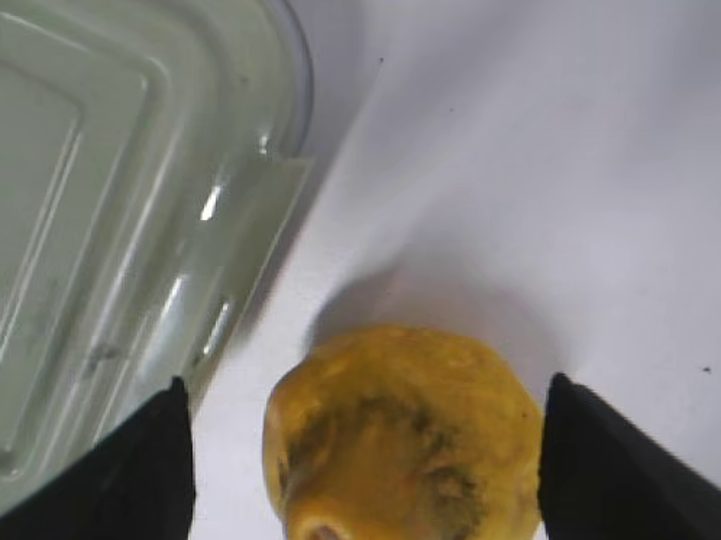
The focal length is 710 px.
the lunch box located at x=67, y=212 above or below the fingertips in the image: above
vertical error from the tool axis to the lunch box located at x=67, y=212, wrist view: 0.6 centimetres up
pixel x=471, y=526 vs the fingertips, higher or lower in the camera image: lower
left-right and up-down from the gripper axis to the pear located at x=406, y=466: 1.0 centimetres to the right and 3.1 centimetres down
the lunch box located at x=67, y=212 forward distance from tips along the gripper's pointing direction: 10.4 centimetres
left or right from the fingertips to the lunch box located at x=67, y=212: left
